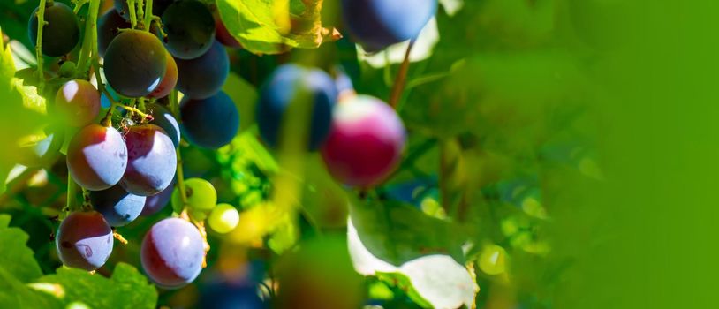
If I'm looking through this camera, how far away is the green unripe grape @ [196, 198]? The green unripe grape @ [196, 198] has a depth from the camera of 22.0 cm.
Give the depth of the dark purple grape @ [291, 96] relative to the camera. The dark purple grape @ [291, 96] is at a depth of 20.4 cm.
To grasp the grape @ [363, 141], what opening width is needed? The grape @ [363, 141] has a width of 1.9 cm.
What is the depth value of the grape stem @ [401, 78]? The grape stem @ [401, 78] is at a depth of 24.6 cm.
the grape stem @ [401, 78], width The real width of the grape stem @ [401, 78] is roughly 0.2 cm.
How wide is the dark purple grape @ [291, 96], so I know how far to open the claw? The width of the dark purple grape @ [291, 96] is 1.7 cm.
